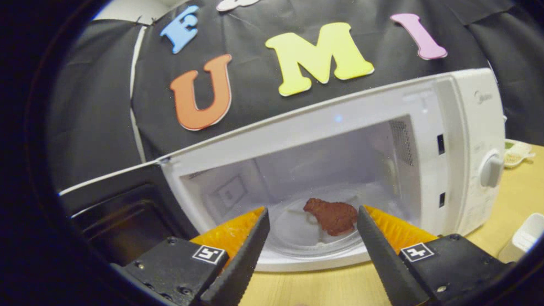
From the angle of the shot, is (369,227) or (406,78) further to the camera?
(406,78)

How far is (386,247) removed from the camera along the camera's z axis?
0.234 feet

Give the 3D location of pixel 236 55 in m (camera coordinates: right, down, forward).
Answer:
(-0.158, -0.421, 0.584)

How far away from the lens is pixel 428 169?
0.434 feet

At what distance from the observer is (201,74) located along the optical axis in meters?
0.592

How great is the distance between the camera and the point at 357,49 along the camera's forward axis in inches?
19.13

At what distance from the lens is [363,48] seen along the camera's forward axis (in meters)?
0.476

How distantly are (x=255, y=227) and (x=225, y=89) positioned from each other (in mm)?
599

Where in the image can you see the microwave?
(464,158)

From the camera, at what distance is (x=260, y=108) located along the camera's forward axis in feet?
1.961

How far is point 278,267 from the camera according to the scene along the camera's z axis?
0.221 m

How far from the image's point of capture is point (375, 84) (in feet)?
1.605

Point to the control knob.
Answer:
(491, 170)

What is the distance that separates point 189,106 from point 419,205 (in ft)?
2.368

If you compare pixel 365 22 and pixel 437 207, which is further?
pixel 365 22

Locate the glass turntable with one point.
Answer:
[294, 233]

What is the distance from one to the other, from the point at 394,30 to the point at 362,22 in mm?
141

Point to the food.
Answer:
(333, 215)

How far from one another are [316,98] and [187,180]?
1.646ft

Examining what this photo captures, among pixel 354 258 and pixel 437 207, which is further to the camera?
pixel 354 258

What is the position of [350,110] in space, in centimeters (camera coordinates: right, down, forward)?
(6.9, -4.2, 14.0)
